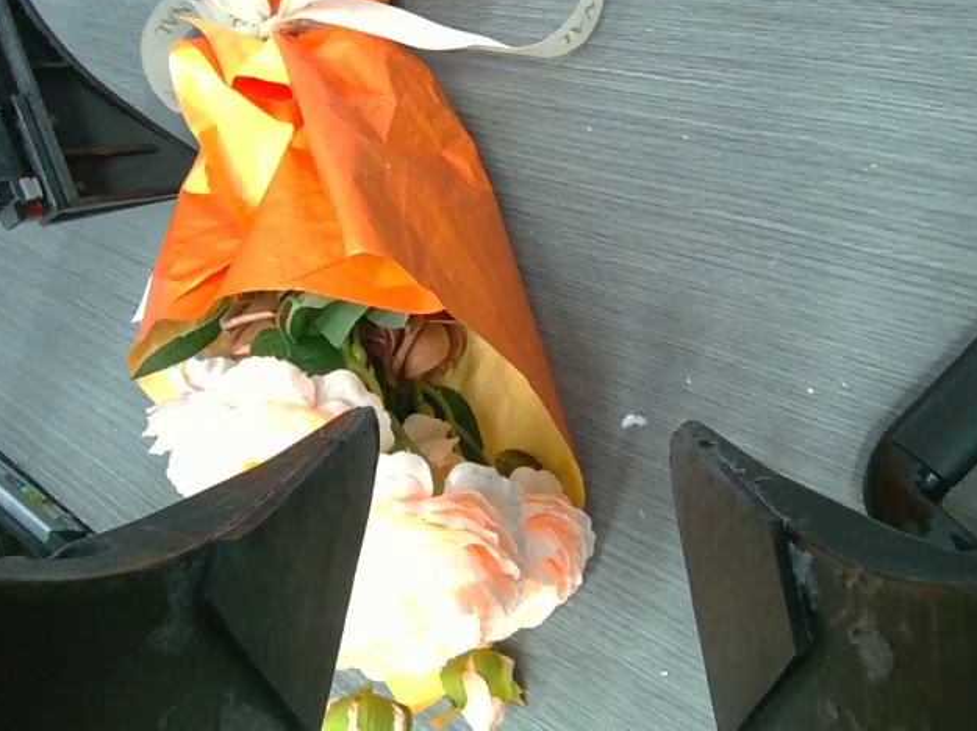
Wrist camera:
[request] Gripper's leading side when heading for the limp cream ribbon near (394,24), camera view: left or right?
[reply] left
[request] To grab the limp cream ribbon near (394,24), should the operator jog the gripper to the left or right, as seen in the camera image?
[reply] left
